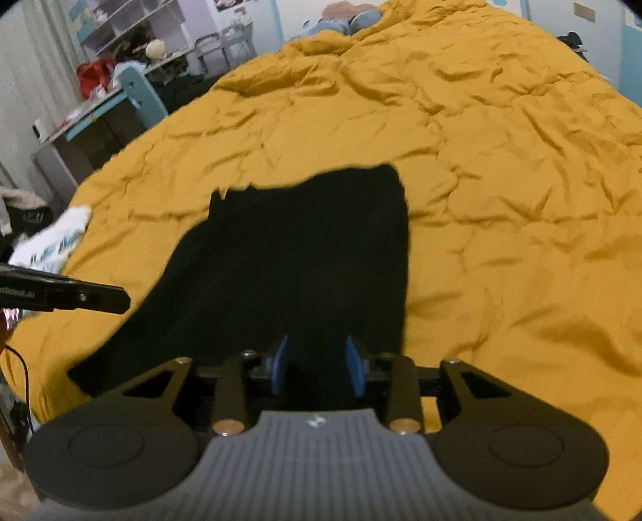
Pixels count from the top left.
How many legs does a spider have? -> A spider has eight legs.
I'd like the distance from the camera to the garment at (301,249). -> About 290 mm
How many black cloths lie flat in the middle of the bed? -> Just one
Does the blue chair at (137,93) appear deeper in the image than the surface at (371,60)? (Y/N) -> Y
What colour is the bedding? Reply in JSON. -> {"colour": "mustard yellow"}
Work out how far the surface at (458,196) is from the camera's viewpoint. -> About 334 mm
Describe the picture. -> A gripper faces a black piece of cloth spread on a bed with a puffy yellow cover, with a desk and shelves in the background.
